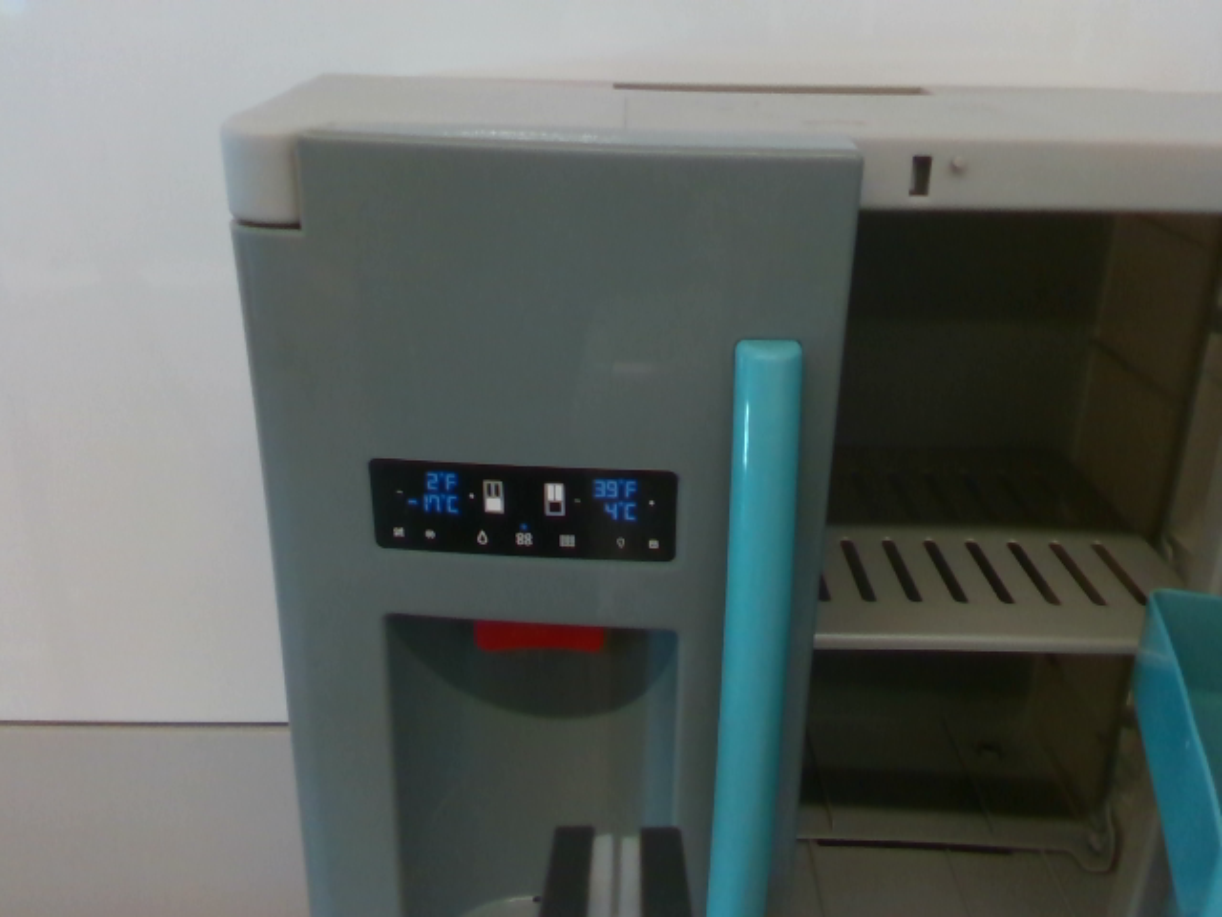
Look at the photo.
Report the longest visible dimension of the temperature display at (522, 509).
9 centimeters.
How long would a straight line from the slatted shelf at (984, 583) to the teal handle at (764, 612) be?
Looks like 16 centimeters.
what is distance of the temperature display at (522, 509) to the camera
Close to 33 centimeters.
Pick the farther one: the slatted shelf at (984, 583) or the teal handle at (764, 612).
The slatted shelf is farther.
